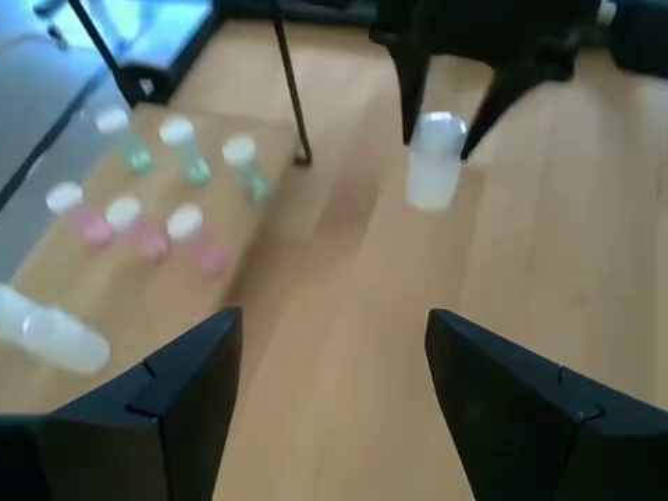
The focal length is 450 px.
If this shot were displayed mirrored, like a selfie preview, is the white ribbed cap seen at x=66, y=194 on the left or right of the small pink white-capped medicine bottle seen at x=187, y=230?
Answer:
right
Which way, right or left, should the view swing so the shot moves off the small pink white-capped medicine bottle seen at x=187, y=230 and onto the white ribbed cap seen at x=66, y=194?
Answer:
left
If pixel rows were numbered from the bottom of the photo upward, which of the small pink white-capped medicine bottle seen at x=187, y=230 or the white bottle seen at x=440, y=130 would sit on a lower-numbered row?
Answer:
the small pink white-capped medicine bottle
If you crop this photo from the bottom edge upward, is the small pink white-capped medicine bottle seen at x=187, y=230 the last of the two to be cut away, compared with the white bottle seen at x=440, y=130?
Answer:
no
